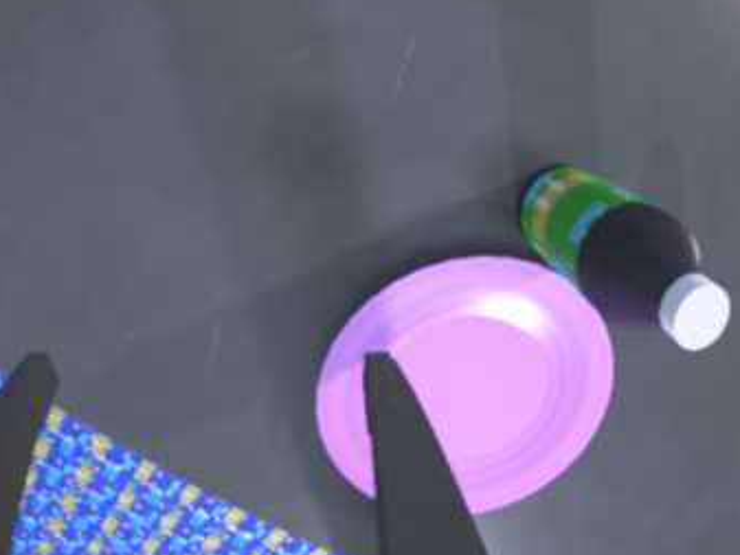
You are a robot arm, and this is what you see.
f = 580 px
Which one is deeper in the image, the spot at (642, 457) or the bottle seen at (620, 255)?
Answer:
the spot at (642, 457)
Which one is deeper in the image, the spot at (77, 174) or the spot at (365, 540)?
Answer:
the spot at (365, 540)
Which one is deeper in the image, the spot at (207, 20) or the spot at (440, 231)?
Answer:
the spot at (440, 231)
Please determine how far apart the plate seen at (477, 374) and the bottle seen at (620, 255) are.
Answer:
approximately 196 millimetres
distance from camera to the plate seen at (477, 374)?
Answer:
approximately 429 millimetres
